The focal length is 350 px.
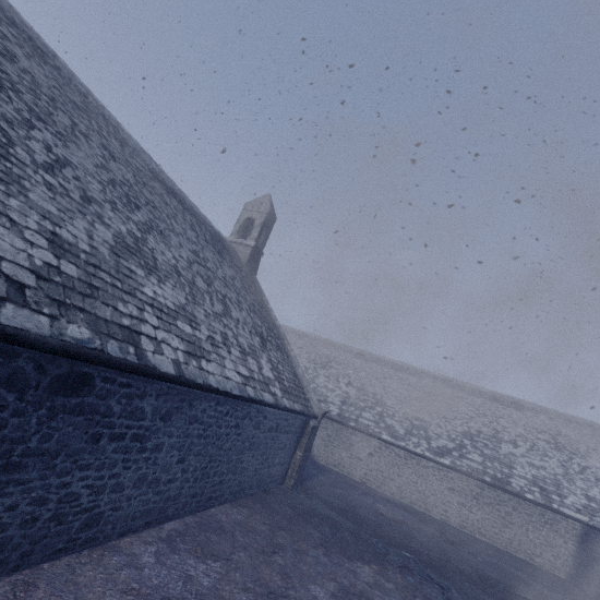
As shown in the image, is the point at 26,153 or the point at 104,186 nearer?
the point at 26,153

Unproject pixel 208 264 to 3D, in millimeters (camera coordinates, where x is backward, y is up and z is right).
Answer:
(-11852, 1234, -3151)

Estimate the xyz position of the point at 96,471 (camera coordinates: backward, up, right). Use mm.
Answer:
(-5306, -2601, -3099)

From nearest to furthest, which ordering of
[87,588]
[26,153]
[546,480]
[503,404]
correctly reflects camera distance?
[87,588]
[26,153]
[546,480]
[503,404]

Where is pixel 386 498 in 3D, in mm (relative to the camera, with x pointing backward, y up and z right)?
(-20476, -11184, 4870)

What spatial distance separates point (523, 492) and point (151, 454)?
21452 mm

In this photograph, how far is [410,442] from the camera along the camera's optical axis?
22.4 m

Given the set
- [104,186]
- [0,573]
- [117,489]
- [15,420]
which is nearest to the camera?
[15,420]

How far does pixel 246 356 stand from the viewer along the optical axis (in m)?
10.5

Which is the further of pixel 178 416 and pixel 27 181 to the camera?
pixel 178 416

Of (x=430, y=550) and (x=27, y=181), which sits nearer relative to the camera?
(x=27, y=181)

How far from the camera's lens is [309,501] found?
43.8ft

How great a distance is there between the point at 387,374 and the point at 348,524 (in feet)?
56.7

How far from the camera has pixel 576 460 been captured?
22.2m

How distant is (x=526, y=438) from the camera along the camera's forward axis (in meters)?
23.6

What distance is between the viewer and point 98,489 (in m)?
5.44

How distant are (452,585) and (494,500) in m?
11.5

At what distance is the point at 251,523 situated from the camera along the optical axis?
9.17 meters

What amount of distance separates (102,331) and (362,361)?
2703cm

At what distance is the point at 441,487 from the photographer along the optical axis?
826 inches

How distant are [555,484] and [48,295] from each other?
2597cm

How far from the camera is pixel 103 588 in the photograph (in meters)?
4.89

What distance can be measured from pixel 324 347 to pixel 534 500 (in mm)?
17155
